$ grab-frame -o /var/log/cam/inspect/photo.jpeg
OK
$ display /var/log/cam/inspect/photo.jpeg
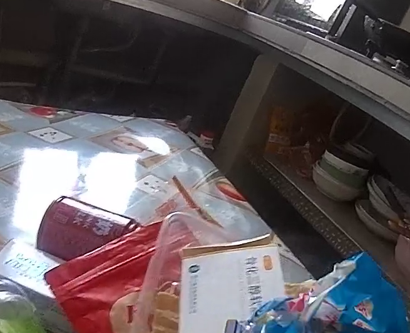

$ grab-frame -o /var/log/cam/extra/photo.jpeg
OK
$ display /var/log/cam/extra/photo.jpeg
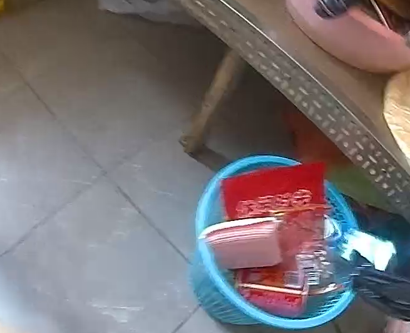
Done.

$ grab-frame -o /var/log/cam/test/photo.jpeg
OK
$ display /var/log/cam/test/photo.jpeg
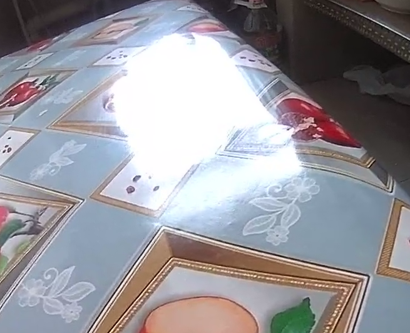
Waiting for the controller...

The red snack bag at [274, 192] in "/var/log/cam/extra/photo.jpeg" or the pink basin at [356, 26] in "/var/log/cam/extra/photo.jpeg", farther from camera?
Looks like the red snack bag.
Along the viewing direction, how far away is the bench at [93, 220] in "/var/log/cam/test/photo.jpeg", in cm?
Roughly 26.7 cm.
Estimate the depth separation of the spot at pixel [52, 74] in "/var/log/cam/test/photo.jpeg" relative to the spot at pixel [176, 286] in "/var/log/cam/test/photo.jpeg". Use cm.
By about 31.8 cm.
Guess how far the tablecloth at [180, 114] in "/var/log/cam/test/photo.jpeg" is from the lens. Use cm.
It's 35.5 cm away.
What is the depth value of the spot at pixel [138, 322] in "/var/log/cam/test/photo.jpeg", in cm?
That's 19.7 cm.
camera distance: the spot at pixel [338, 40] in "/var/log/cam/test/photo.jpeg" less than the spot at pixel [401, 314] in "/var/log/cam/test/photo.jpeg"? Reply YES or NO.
NO
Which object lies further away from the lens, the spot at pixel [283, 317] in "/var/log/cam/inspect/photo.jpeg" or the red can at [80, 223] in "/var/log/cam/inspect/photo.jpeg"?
The more distant is the red can at [80, 223] in "/var/log/cam/inspect/photo.jpeg".
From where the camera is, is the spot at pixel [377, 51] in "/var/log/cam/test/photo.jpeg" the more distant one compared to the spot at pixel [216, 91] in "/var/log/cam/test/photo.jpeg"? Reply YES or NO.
YES
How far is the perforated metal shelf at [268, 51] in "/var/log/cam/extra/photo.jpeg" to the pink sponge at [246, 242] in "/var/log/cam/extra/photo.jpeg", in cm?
I get 24.4 cm.
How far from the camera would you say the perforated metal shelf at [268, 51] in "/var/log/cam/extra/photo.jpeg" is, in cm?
About 48.1 cm from the camera.
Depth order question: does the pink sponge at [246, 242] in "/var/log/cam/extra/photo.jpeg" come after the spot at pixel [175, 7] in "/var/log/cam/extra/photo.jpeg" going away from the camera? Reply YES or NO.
NO
